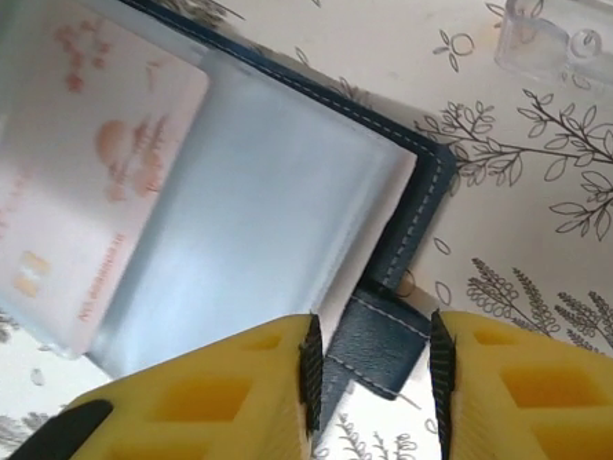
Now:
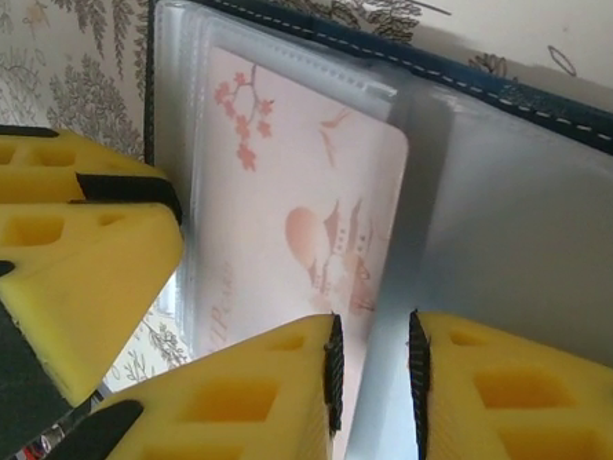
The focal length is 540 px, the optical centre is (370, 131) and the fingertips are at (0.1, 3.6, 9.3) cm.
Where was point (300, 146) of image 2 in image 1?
[126, 77]
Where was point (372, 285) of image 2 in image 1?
[162, 174]
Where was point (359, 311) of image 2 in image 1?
[146, 193]
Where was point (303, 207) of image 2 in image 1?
[117, 120]
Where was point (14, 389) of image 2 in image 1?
out of view
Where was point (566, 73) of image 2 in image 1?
[302, 63]
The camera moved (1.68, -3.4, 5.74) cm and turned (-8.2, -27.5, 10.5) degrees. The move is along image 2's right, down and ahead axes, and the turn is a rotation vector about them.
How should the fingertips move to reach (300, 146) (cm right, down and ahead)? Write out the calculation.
In image 1: (126, 77)
Lens distortion: small
Without the rotation = (126, 77) rotated by (8.2, 27.5, -10.5) degrees = (385, 25)
Disparity in y = 25 − 146 = -121 px
Pixels from centre = 25 − 131 = -106 px
Depth = (focal length × move down − pixels from centre × move ahead) / disparity = (540 × (-3.4) − (-106) × 5.74) / (-121) = (-1836 − (-608.44)) / (-121) = -1227.56 / (-121) = 10.1 cm
Right of the camera = (x − centre x) × depth / focal length = (300 − 370) × 10.1 / 540 = -1.3 cm
Down from the camera = (y − centre y) × depth / focal length = (146 − 131) × 10.1 / 540 = 0.3 cm
Offset = (right, down, depth) − fingertips = (-1.3, 0.3, 10.1) − (0.1, 3.6, 9.3) = (-1.4, -3.3, 0.8) cm
Between the fingers? no
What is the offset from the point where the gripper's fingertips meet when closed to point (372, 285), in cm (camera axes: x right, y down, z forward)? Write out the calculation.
In image 1: (162, 174)
Lens distortion: small
Without the rotation = (162, 174) rotated by (8.2, 27.5, -10.5) degrees = (434, 107)
Disparity in y = 107 − 285 = -178 px
Pixels from centre = 107 − 131 = -24 px
Depth = (focal length × move down − pixels from centre × move ahead) / disparity = (540 × (-3.4) − (-24) × 5.74) / (-178) = (-1836 − (-137.76)) / (-178) = -1698.24 / (-178) = 9.5 cm
Right of the camera = (x − centre x) × depth / focal length = (372 − 370) × 9.5 / 540 = 0.0 cm
Down from the camera = (y − centre y) × depth / focal length = (285 − 131) × 9.5 / 540 = 2.7 cm
Offset = (right, down, depth) − fingertips = (0.0, 2.7, 9.5) − (0.1, 3.6, 9.3) = (-0.1, -0.9, 0.2) cm
Between the fingers? maybe
